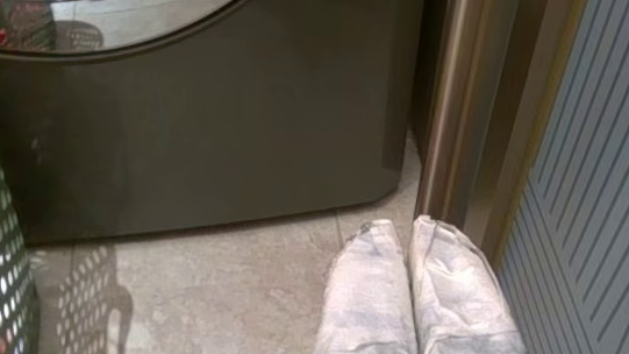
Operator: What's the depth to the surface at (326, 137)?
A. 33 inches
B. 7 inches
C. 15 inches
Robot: A. 33 inches
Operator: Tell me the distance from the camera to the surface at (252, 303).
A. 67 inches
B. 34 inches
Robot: B. 34 inches
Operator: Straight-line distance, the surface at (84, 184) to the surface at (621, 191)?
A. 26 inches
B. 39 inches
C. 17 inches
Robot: A. 26 inches
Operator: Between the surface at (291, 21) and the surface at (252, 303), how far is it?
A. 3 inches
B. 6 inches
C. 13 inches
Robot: C. 13 inches
